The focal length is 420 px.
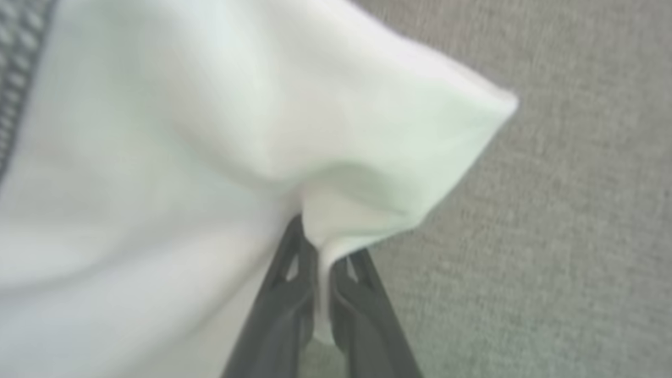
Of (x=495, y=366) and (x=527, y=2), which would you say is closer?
(x=495, y=366)

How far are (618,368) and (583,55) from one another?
0.270 feet

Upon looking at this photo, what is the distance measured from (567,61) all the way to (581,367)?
80mm

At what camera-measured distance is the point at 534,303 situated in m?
0.105

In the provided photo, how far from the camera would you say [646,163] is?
0.376 ft

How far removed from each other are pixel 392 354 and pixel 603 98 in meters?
0.097

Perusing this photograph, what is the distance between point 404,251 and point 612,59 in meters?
0.082

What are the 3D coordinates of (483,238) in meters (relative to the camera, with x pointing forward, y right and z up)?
(0.107, 0.037, -0.012)

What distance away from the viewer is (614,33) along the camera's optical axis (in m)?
0.123

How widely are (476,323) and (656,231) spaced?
0.054m

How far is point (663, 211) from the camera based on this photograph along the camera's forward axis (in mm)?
112

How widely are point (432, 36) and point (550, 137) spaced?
41mm

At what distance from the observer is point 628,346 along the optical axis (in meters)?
0.105

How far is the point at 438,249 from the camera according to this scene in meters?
0.105

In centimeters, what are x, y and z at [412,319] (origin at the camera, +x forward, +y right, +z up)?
(10.1, 1.8, -3.1)

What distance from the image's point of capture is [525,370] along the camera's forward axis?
102 millimetres

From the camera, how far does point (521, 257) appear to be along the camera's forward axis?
0.350 ft

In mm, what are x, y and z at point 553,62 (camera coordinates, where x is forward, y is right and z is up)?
(118, 60, 35)

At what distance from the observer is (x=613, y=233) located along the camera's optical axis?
11.0 centimetres
